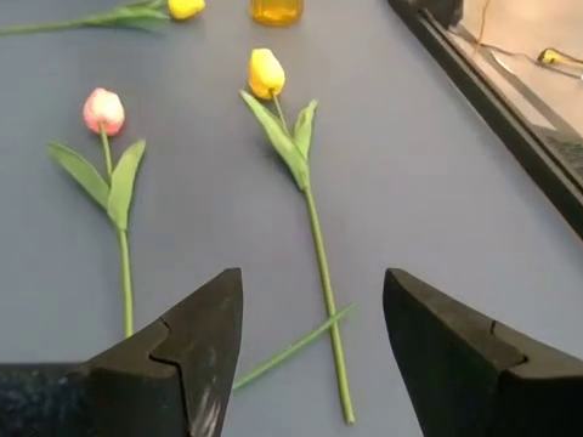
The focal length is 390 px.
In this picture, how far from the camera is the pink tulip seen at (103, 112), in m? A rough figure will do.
0.33 m
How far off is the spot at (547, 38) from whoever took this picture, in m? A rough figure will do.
2.33 m
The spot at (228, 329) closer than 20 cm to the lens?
yes
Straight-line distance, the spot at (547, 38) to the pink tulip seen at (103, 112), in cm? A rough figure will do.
277 cm
